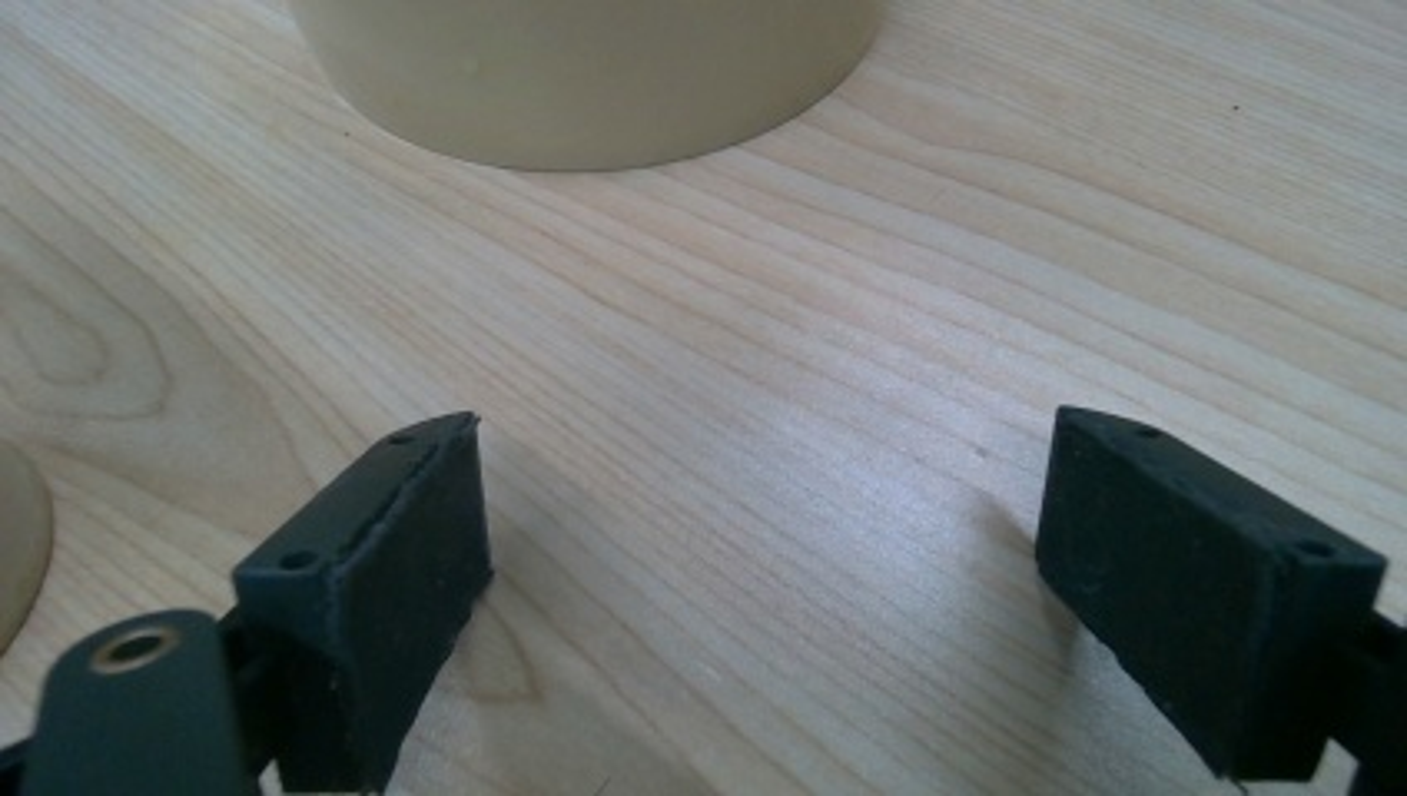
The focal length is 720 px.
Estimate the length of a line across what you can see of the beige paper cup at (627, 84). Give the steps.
Physical size ≈ 10.0 cm
Edges: (333, 84), (834, 84)
Apparent size = 834 − 333 = 501 px
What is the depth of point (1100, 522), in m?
0.078
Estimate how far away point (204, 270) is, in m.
0.125
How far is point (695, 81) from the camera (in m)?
0.124
